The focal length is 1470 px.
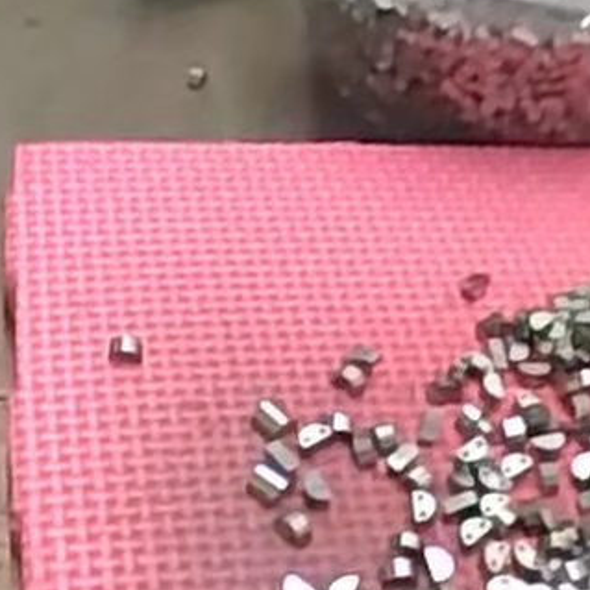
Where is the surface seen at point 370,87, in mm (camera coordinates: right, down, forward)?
(18, -49, 355)

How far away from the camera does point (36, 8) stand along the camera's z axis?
0.39 m

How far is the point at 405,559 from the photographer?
0.24 metres

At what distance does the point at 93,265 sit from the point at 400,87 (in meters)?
0.09

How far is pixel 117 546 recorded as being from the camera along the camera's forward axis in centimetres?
23.9

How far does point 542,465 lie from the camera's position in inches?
10.28

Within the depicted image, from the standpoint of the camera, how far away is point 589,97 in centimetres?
33.4

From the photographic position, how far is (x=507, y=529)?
248 millimetres

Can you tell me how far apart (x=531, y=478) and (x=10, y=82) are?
6.97 inches

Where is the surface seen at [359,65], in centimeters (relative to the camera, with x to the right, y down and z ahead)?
(1.5, -5.4, 35.2)

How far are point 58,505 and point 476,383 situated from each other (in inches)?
3.23

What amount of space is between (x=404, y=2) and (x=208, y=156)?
55 millimetres

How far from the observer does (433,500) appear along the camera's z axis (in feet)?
0.82

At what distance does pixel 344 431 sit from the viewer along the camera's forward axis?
0.856ft

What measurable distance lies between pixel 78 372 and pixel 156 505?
3.4cm

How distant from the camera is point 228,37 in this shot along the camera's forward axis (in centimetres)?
39.0

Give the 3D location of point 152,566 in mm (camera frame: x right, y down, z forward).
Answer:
(-23, 44, 237)
